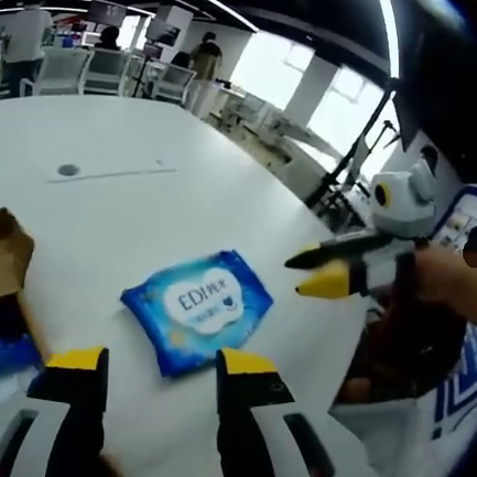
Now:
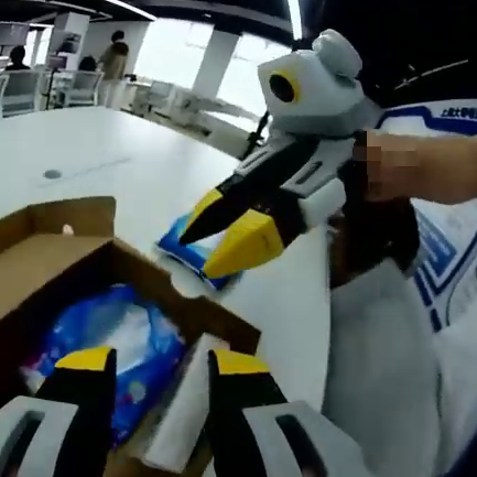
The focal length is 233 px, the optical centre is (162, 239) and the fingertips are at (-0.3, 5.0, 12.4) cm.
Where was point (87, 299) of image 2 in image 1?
out of view
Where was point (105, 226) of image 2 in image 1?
[22, 272]
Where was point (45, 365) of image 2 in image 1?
out of view
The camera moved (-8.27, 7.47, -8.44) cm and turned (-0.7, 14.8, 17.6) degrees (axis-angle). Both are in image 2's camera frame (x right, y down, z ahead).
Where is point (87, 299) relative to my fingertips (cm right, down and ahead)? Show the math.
In image 1: out of view, so can't triangulate
Estimated depth ≈ 18.7 cm
Right of the camera ≈ -6.4 cm
Down from the camera ≈ 5.1 cm
Offset = (right, down, depth) − fingertips = (-6.4, 5.1, 18.7) − (-0.3, 5.0, 12.4) = (-6.1, 0.1, 6.3) cm
Would closing now pinch that exact spot? no
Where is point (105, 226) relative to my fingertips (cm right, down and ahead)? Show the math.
In image 1: (22, 272)
Lens distortion: too large to triangulate
Estimated depth ≈ 21.3 cm
Right of the camera ≈ -5.4 cm
Down from the camera ≈ -1.2 cm
Offset = (right, down, depth) − fingertips = (-5.4, -1.2, 21.3) − (-0.3, 5.0, 12.4) = (-5.1, -6.2, 8.9) cm
Would closing now pinch that exact spot? no
